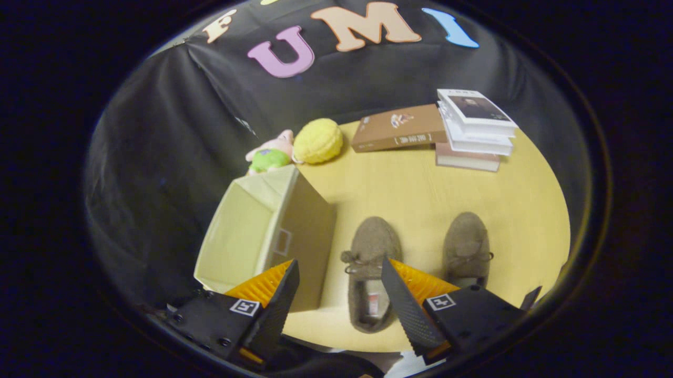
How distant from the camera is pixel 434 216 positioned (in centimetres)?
32.1

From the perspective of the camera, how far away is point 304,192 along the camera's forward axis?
0.992ft

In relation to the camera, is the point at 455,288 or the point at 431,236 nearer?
the point at 455,288

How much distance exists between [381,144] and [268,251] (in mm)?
424

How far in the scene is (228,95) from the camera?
2.273 ft

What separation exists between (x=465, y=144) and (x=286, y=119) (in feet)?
2.969

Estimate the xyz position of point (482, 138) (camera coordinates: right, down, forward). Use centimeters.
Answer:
(33.7, -15.8, 28.5)

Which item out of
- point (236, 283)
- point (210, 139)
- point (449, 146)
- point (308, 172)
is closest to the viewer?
point (236, 283)

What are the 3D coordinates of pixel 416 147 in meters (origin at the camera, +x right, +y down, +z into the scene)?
(0.222, -0.166, 0.461)

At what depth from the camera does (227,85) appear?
24.73 inches

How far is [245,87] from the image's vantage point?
0.674 metres

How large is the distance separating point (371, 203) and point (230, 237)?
1.108ft

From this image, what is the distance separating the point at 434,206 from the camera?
0.334 metres

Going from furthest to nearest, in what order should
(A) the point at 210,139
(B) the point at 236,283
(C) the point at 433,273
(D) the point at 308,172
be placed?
(A) the point at 210,139 → (D) the point at 308,172 → (B) the point at 236,283 → (C) the point at 433,273

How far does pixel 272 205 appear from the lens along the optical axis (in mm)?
423

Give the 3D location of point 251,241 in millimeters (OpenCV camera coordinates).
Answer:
(-223, 129, 372)

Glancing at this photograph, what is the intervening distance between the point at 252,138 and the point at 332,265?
3.447 feet

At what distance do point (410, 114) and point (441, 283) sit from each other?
54.8 cm

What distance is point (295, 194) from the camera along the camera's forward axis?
10.75 inches

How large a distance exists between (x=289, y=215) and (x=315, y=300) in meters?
0.204

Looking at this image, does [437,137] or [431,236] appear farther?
[437,137]

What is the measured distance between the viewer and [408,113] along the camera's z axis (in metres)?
0.468
